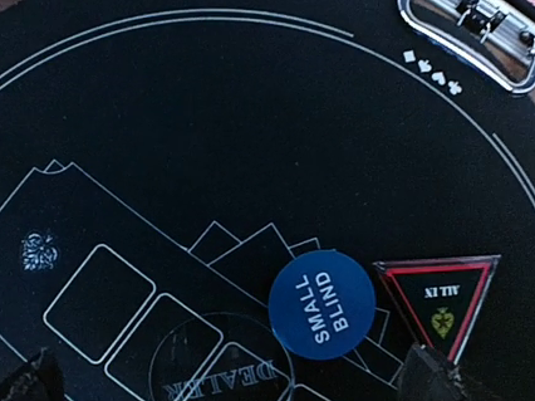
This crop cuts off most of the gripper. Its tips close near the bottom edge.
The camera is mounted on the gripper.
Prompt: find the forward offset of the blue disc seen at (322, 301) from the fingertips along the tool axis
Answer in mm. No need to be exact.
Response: 72 millimeters

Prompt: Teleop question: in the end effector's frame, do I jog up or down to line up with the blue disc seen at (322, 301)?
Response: Down

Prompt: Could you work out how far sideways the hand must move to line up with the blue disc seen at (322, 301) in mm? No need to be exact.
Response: Right by 38 millimeters

